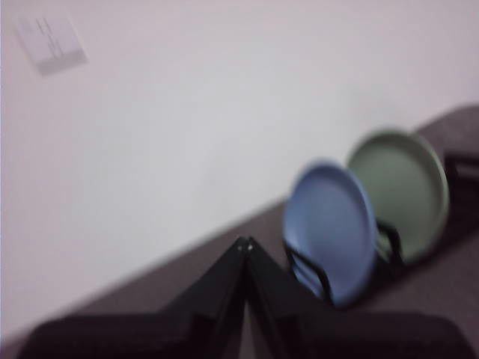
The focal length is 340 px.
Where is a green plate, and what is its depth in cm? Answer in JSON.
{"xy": [397, 164], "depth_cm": 50.6}
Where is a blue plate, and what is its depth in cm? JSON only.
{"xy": [330, 222], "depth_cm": 48.3}
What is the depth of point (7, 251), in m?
0.644
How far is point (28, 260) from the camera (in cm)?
66.0
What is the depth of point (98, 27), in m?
0.632
